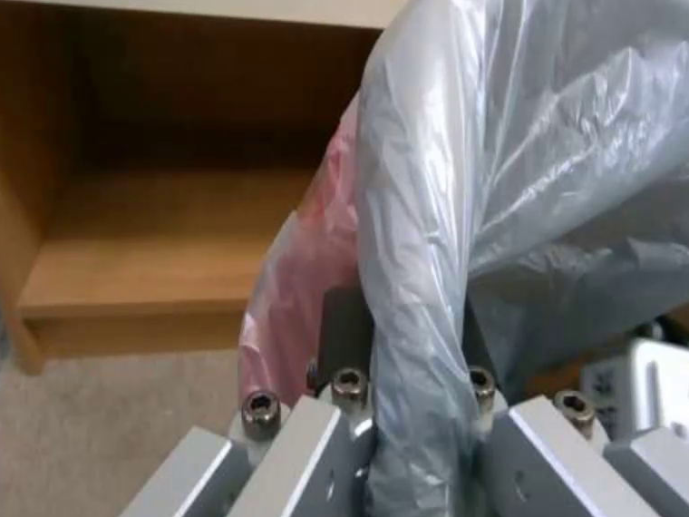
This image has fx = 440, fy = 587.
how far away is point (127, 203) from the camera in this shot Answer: 51.1 centimetres
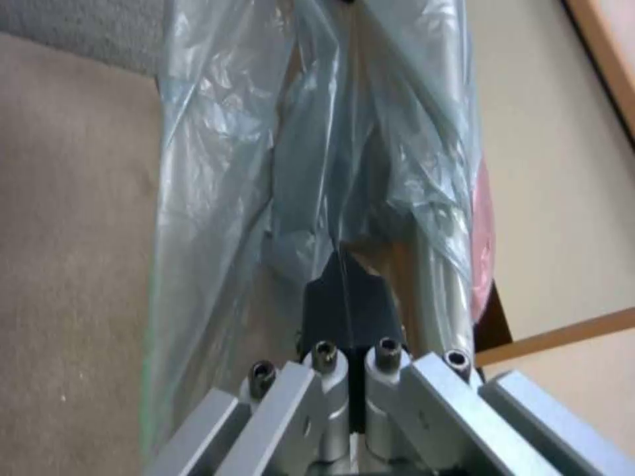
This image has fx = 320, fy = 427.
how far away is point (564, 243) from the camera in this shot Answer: 31.1 centimetres
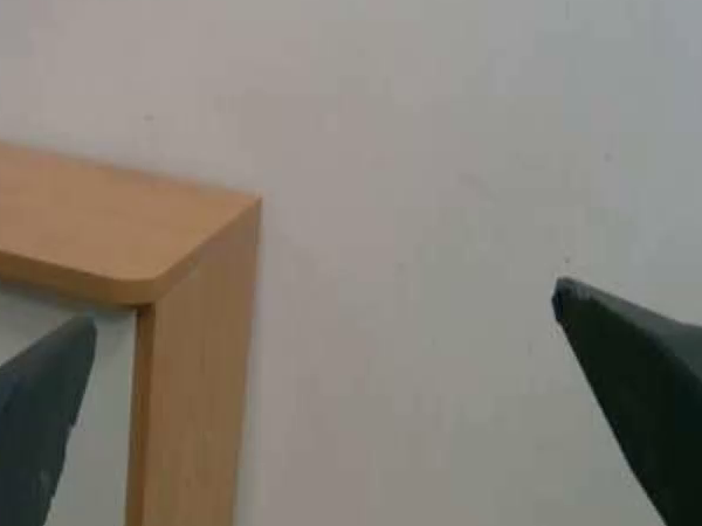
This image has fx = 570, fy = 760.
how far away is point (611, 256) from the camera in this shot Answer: 59.0 centimetres
